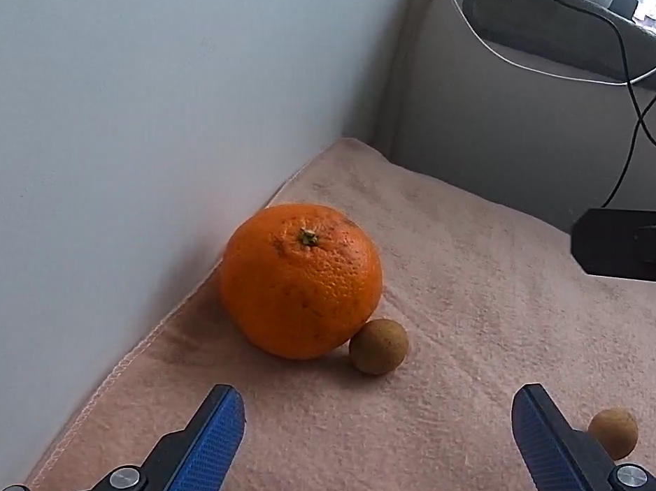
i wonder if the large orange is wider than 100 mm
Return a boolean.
false

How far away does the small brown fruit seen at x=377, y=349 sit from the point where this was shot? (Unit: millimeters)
187

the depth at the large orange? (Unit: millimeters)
165

